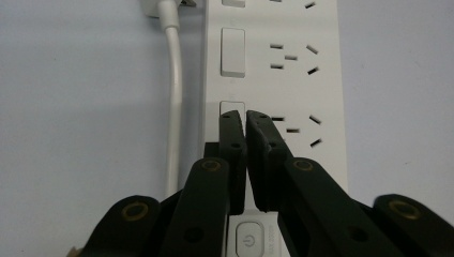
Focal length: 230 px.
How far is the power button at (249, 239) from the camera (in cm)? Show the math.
Physical span ≈ 1.3 cm
Endpoints: (237, 239), (262, 239)
Span in pixels = 262 − 237 = 25 px
Depth = focal length × physical span ÷ span in pixels = 230 × 1.3 ÷ 25 = 12.0 cm
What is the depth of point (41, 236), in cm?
12.7
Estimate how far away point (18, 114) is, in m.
0.132
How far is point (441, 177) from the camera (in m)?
0.173
